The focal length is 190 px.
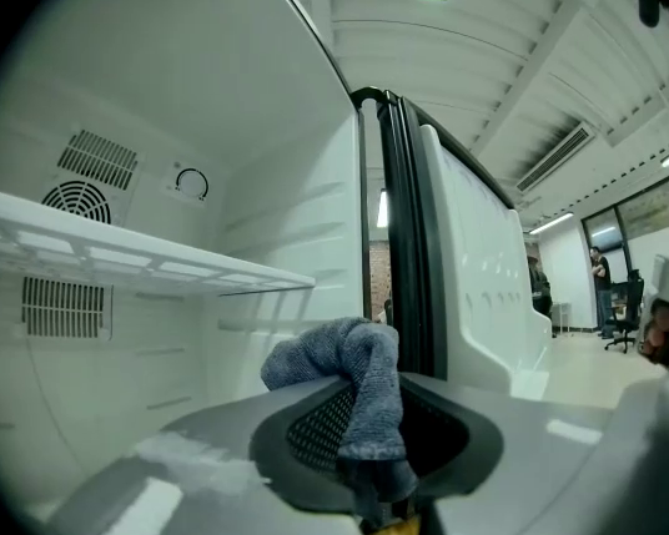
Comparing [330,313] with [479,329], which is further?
[479,329]

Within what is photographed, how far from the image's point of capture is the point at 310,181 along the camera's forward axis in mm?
181

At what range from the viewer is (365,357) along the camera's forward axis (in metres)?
0.089

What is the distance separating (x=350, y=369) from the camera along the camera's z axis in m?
0.090

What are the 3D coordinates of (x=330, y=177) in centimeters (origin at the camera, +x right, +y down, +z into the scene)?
(-0.6, -8.5, 17.1)

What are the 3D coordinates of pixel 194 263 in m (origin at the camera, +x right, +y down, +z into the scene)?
(-0.076, -0.003, 0.093)

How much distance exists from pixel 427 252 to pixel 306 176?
0.139 m

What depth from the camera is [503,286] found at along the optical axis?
0.226 metres

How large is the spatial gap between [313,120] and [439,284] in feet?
0.714

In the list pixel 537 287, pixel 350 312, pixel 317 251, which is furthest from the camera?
pixel 537 287

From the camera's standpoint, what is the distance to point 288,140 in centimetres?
21.0

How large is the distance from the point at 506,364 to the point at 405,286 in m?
0.098

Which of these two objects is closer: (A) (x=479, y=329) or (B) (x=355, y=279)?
(B) (x=355, y=279)

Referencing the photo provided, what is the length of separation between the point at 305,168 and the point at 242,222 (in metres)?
0.099

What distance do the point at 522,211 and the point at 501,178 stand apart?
95.3 centimetres

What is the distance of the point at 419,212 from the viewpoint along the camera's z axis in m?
0.140

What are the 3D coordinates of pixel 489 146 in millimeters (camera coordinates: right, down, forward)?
(1803, -1529, 1604)

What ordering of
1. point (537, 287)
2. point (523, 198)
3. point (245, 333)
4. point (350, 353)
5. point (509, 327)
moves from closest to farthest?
point (350, 353) → point (245, 333) → point (509, 327) → point (537, 287) → point (523, 198)

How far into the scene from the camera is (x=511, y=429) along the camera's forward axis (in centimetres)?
2.9

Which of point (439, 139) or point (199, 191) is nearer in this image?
point (439, 139)

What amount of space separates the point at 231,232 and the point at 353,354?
8.57 inches

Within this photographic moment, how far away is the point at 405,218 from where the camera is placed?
5.46 inches

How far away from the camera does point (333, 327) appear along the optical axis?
0.359 ft
